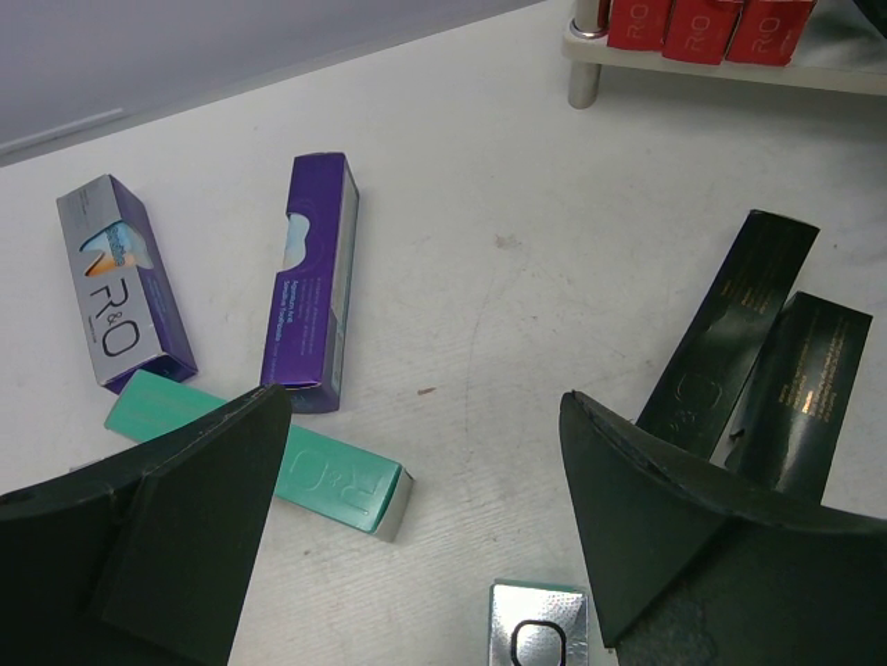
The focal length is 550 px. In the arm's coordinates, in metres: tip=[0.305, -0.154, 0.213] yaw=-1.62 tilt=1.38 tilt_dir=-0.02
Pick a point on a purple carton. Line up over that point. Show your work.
Purple carton: at (312, 278)
Where the gripper would land: (472, 527)
Offset right in the image ≈ -0.099 m
Offset up in the image ≈ 0.148 m
Image right, in the arm's axes = (cos(yaw), sin(yaw)) = (cos(-1.62), sin(-1.62)) = (-0.049, -0.999)
Image up, in the arm's axes = (-sin(yaw), cos(yaw)) = (0.999, -0.049)
Move = offset right × image right + offset up × image up = -0.099 × (-0.049, -0.999) + 0.148 × (0.999, -0.049) = (0.153, 0.092) m
New position = tip + move = (0.305, -0.154) + (0.153, 0.092) = (0.458, -0.062) m
Length of the move = √(0.153² + 0.092²) = 0.179 m
Lined up already (within 0.02 m)? 0.179 ≥ 0.02, so no
